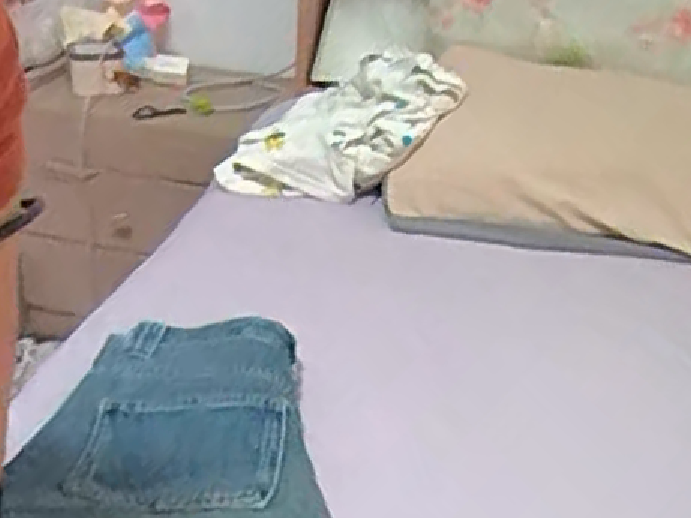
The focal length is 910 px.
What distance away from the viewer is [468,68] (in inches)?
47.59

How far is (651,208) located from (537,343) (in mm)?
201

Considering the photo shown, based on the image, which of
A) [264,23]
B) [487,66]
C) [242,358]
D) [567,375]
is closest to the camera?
[242,358]

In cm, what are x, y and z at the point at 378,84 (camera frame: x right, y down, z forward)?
(4.3, -22.6, 117.5)

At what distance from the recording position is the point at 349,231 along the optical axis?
1068 millimetres

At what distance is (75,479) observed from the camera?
56.1cm

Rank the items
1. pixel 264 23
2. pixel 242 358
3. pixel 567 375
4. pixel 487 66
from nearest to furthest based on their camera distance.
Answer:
pixel 242 358, pixel 567 375, pixel 487 66, pixel 264 23

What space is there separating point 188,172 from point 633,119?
0.690 metres

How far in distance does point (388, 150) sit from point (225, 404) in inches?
19.18

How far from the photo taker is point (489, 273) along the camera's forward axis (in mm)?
1025

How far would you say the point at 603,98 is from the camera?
1.098 meters

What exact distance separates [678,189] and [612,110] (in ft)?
0.418

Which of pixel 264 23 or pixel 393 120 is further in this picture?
pixel 264 23

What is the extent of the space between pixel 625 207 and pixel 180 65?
2.640 ft

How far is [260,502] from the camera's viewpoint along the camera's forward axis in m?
0.554

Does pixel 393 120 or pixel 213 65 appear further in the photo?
pixel 213 65

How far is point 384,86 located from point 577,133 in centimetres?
25.2

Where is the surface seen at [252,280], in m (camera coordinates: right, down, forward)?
(-0.109, 0.025, 1.062)

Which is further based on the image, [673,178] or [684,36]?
[684,36]

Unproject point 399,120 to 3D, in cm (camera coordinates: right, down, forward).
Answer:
(6.5, -16.8, 109.9)

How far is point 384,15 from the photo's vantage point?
1308mm

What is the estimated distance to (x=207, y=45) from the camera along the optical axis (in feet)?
4.946

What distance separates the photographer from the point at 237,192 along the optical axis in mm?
1076
